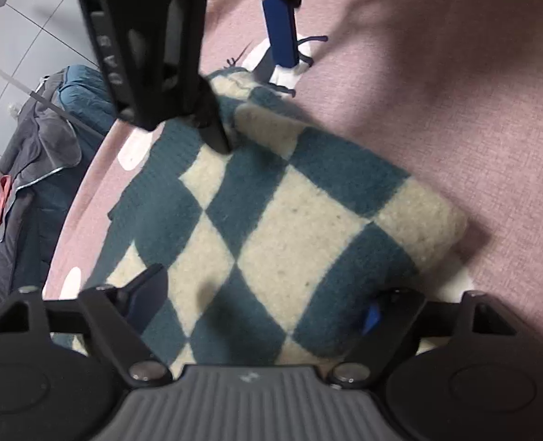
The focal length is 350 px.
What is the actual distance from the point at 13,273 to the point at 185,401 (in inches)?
38.28

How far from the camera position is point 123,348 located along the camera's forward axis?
0.069 meters

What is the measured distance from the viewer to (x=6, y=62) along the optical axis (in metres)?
0.895

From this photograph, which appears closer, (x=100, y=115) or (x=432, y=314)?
(x=432, y=314)

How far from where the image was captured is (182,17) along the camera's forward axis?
111 mm

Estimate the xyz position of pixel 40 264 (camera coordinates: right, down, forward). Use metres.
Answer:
(-0.613, 0.134, 0.777)

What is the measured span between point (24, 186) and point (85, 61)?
2.264ft

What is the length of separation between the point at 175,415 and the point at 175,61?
0.122 meters

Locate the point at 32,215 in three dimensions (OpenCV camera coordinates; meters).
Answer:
(-0.563, 0.000, 0.684)

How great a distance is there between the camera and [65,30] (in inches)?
37.26

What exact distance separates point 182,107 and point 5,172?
808 millimetres

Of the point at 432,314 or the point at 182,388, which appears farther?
the point at 432,314

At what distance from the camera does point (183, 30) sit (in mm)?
115

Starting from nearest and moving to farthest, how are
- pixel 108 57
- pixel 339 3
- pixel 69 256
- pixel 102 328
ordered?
1. pixel 102 328
2. pixel 108 57
3. pixel 339 3
4. pixel 69 256

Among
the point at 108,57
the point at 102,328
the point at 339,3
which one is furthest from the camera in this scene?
the point at 339,3

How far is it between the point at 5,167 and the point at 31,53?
593mm

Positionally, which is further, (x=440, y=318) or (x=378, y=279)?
(x=378, y=279)

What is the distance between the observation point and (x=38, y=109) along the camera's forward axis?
0.654m

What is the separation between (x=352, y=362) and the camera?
68 mm

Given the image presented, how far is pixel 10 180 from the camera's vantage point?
632 mm

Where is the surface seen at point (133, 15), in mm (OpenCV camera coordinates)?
(-44, -65, 91)

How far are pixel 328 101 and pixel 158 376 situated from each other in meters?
0.167

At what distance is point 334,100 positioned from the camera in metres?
0.183
